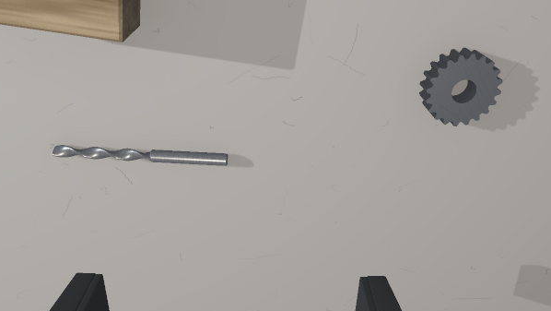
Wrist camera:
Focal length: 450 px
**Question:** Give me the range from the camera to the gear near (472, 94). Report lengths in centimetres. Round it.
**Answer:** Somewhere near 20 cm.

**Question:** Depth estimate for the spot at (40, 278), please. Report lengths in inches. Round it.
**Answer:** That's 10 in.

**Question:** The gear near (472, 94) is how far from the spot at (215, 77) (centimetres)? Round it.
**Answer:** My estimate is 11 cm.

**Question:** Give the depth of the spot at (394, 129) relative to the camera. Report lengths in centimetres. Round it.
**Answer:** It's roughly 21 cm from the lens.

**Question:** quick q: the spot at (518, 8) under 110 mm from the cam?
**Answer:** no

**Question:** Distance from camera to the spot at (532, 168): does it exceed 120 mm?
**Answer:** yes

